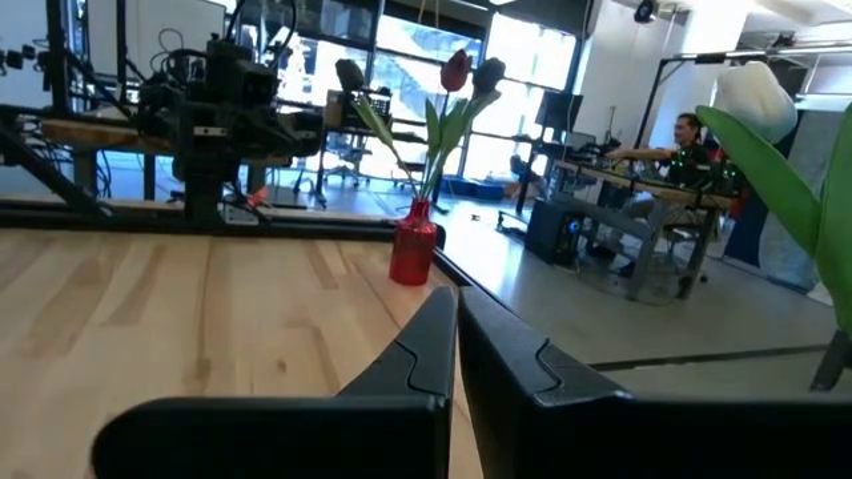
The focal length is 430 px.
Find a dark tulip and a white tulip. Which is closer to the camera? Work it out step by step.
Dark tulip: pixel (457, 67), depth ≈ 50.1 cm
White tulip: pixel (752, 97), depth ≈ 19.7 cm
Compare the depths: 19.7 < 50.1
Closer to the camera: white tulip
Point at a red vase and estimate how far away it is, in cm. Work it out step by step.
Pixel: (416, 237)
Endpoints: (407, 285), (422, 200)
Size in pixels = √((422 − 407)² + (285 − 200)²) = 86 px
Actual size ≈ 12.6 cm
Distance = focal length × actual size ÷ size in pixels = 430 × 12.6 ÷ 86 = 63.0 cm
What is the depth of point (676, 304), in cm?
319.3
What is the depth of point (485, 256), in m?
3.573
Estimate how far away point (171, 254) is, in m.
0.598
